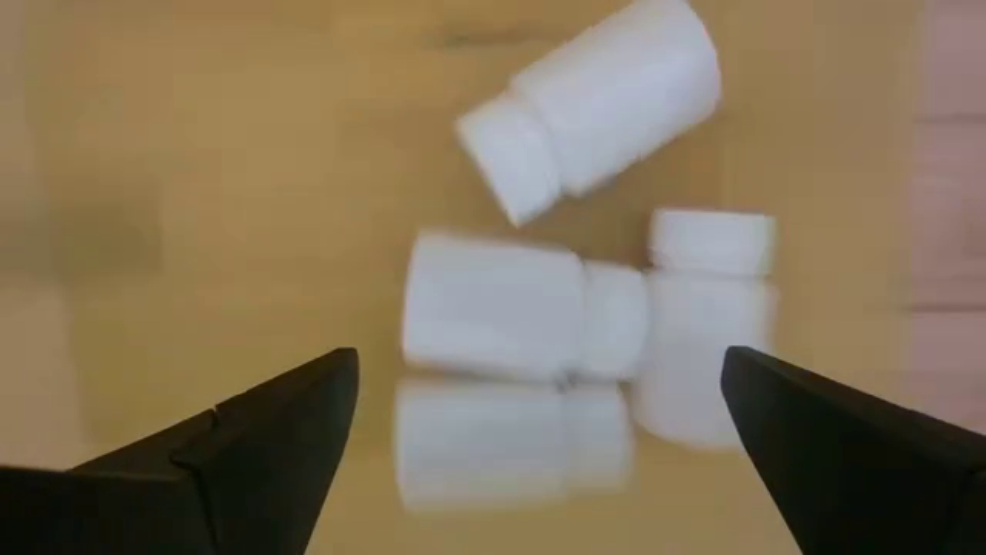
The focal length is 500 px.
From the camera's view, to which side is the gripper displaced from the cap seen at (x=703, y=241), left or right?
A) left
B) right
A
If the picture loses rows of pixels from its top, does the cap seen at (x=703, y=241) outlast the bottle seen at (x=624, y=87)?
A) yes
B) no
A
